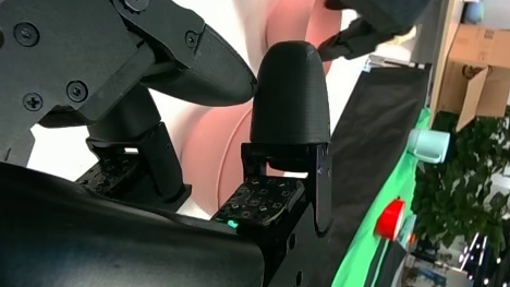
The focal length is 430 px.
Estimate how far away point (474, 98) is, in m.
2.029
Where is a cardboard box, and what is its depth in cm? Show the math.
Position in the image: (484, 59)
Opposite edges: (467, 124), (494, 29)
Span in pixels = sqrt((494 - 467)**2 + (124 - 29)**2) = 99 px
Physical span ~ 45.9 cm
Distance = focal length * physical span / span in pixels = 430 * 45.9 / 99 = 199.4 cm
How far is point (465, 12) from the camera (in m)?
2.079
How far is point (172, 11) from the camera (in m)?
0.097
